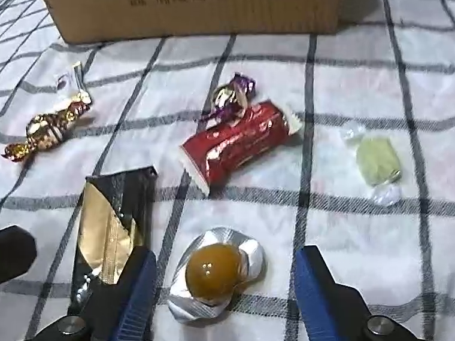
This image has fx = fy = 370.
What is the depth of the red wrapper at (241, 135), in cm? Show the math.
Actual size: about 5.7 cm
Endpoints: (189, 172), (280, 109)
Size in pixels = sqrt((280 - 189)^2 + (172 - 109)^2) = 111 px
Distance from the camera = focal length * actual size / size in pixels = 370 * 5.7 / 111 = 19.0 cm
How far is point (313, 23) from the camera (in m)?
0.24
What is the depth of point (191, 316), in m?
0.15
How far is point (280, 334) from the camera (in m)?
0.14
